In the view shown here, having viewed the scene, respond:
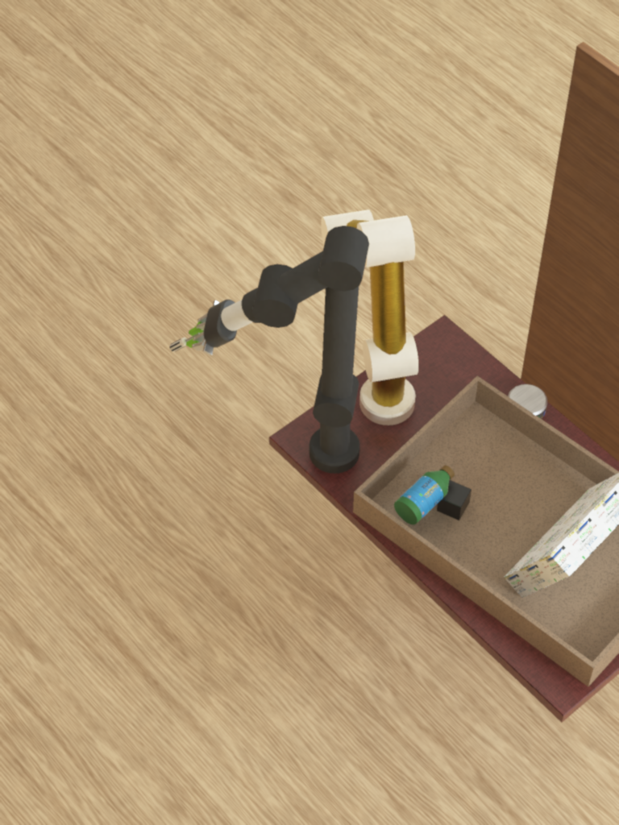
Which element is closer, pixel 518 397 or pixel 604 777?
pixel 518 397

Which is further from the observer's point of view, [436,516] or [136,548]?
[136,548]

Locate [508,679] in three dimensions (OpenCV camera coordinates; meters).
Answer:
(0.471, 0.634, 4.200)

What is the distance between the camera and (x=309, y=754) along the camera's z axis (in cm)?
408.2

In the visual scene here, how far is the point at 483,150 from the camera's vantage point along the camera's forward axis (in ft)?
17.190

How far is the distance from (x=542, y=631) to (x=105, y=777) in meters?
1.190

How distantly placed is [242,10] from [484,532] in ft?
8.391

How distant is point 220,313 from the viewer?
3.405 m

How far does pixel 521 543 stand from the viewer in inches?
141.81

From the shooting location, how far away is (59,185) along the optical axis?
514.3 centimetres

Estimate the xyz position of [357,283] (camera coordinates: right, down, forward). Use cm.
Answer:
(8.7, -23.3, 321.6)

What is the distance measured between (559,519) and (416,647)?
30.44 inches

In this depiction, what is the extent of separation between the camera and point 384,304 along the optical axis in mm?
3569

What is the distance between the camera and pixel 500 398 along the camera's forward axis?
3741 millimetres

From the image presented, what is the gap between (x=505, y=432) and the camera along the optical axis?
3767 mm

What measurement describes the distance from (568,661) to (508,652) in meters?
0.122
